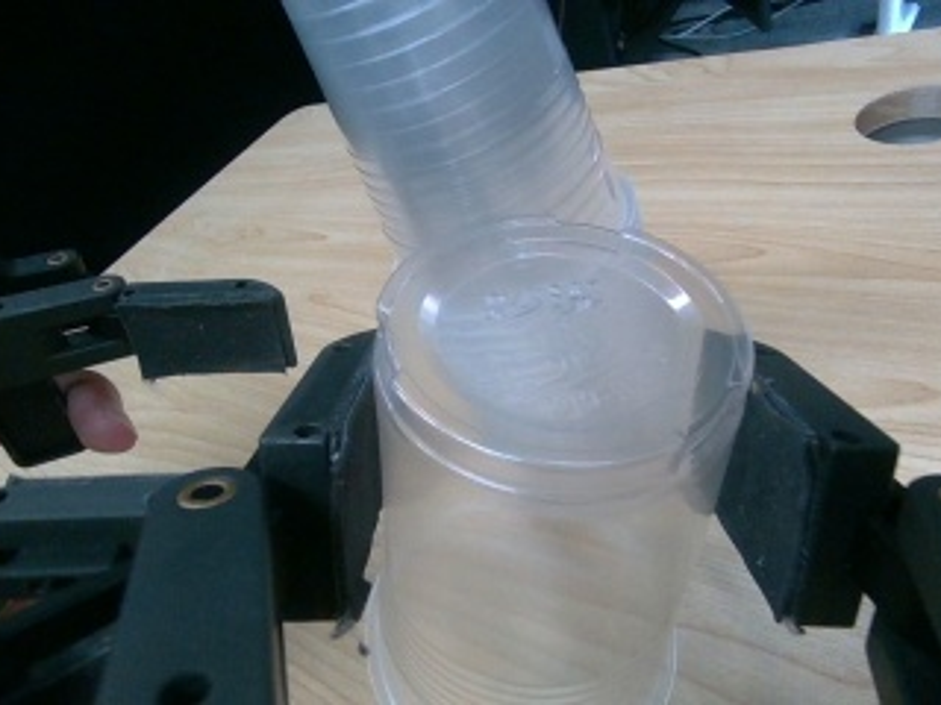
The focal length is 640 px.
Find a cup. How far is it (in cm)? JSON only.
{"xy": [563, 351], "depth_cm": 8.7}
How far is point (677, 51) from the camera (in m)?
1.784
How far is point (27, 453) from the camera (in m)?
0.173
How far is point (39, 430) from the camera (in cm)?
17.0
